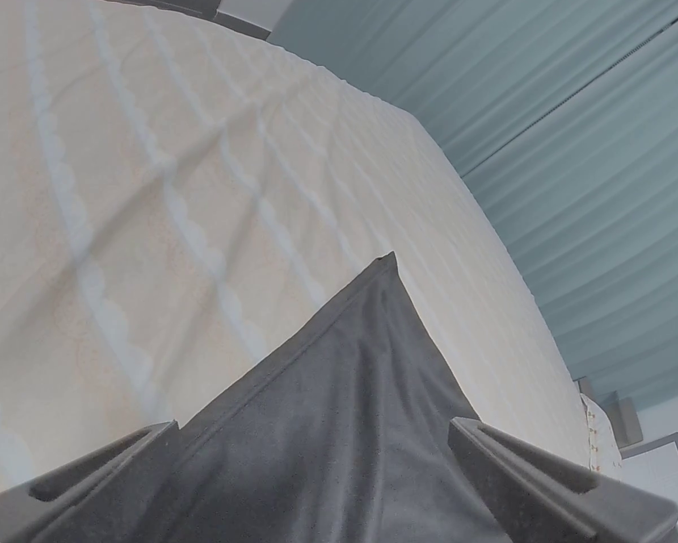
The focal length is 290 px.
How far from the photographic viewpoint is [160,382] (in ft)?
0.43

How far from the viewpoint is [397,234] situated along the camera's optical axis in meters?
0.41

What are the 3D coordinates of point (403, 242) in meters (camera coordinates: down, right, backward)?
(-0.041, 0.090, -0.409)

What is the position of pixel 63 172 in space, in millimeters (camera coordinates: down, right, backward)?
(-66, -175, -136)

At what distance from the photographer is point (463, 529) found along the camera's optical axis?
0.22 meters

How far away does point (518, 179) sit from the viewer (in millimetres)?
1273

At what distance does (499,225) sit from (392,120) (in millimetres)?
873

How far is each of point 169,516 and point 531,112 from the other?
5.477ft

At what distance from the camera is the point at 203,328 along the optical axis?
164 mm

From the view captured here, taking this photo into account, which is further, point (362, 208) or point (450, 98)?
point (450, 98)

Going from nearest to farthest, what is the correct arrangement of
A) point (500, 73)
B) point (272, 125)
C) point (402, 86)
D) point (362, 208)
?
point (272, 125)
point (362, 208)
point (500, 73)
point (402, 86)

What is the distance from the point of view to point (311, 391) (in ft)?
0.63

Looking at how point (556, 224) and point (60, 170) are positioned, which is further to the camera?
point (556, 224)

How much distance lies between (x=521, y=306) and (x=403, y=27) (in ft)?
4.93

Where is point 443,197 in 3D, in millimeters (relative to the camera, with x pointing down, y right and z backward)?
(-191, 270, -732)

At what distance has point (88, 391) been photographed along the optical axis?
0.10m

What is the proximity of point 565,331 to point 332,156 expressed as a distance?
62.59 inches

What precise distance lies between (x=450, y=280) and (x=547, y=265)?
1.19 metres

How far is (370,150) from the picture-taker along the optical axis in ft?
1.70

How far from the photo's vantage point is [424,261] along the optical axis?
0.43 meters

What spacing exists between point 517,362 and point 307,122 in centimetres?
60.1

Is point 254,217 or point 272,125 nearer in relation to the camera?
point 254,217

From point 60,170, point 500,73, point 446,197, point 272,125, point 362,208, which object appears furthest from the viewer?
point 500,73
